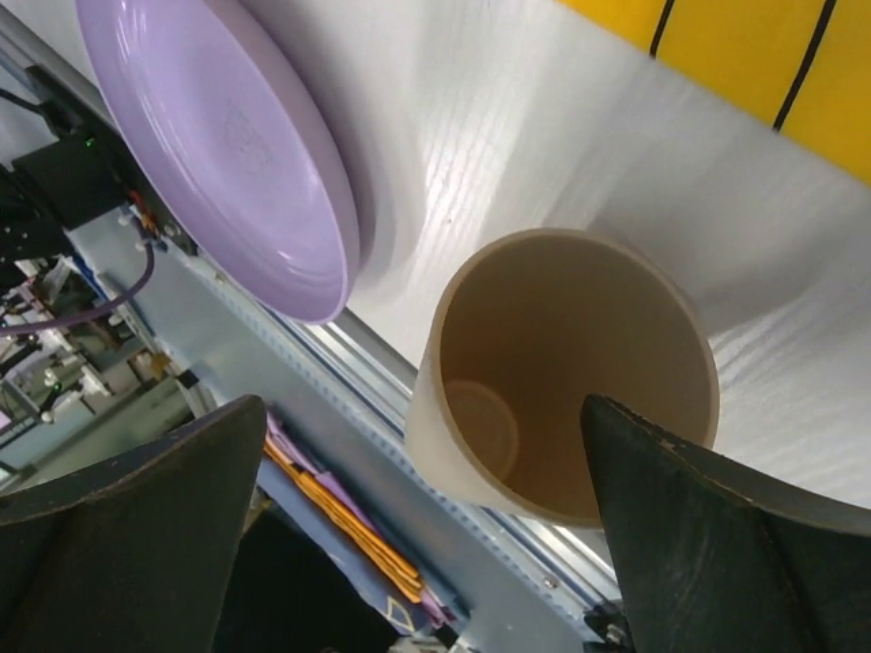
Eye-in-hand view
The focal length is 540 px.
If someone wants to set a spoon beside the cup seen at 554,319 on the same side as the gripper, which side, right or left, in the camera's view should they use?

Left.

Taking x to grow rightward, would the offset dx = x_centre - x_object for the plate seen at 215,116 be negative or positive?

Positive.

